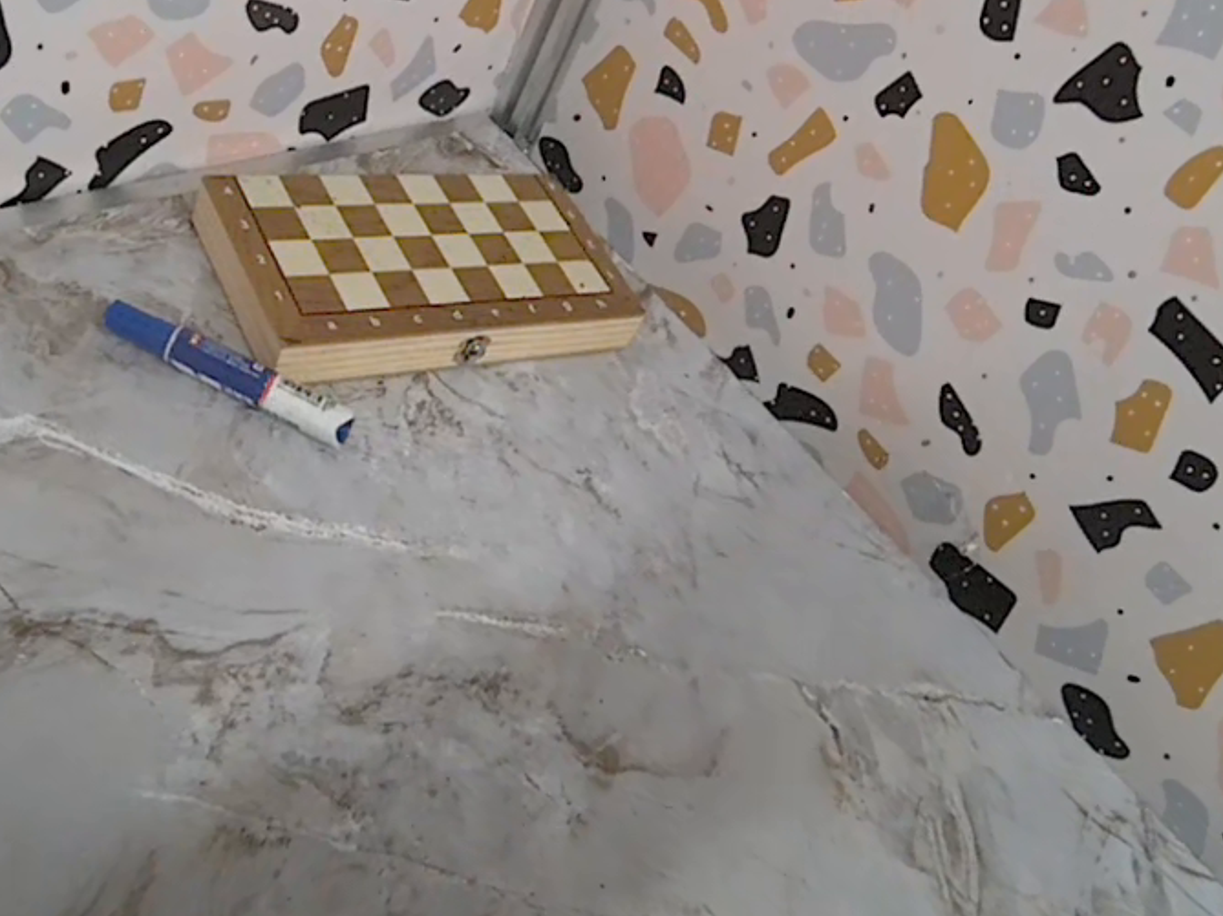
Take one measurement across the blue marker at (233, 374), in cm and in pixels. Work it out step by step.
Actual size ≈ 13.1 cm
Edges: (106, 309), (350, 434)
Size in pixels = √((350 − 106)² + (434 − 309)²) = 274 px
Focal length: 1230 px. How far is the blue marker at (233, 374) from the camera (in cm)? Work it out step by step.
Distance = focal length × actual size / size in pixels = 1230 × 13.1 / 274 = 58.8 cm
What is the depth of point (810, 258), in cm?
80.0
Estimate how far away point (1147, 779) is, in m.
0.76
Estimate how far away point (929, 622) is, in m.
0.70
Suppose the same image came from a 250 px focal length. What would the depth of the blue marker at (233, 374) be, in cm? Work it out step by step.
Distance = focal length × actual size / size in pixels = 250 × 13.1 / 274 = 12.0 cm
